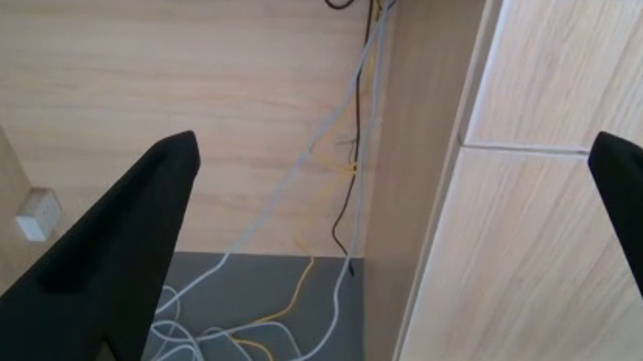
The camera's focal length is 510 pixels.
[INFO] Euclidean the spot at pixel x=528, y=103–the spot at pixel x=393, y=273 (cm): 34.0
[INFO] the spot at pixel x=47, y=175 distance from lens (cm): 101.8
[INFO] the spot at pixel x=161, y=61-to-spot at pixel x=309, y=171 depth gap (cm): 14.7
[INFO] the spot at pixel x=428, y=193 or the spot at pixel x=393, y=273 nearer camera: spot at pixel x=428, y=193
[INFO] 3D dist the spot at pixel x=206, y=193 to the spot at pixel x=47, y=175 (cm): 30.3
[INFO] the spot at pixel x=206, y=193 vs the spot at pixel x=528, y=103 nearer: spot at pixel x=528, y=103
[INFO] distance between the spot at pixel x=161, y=61 and the spot at pixel x=309, y=171 (cm): 32.2
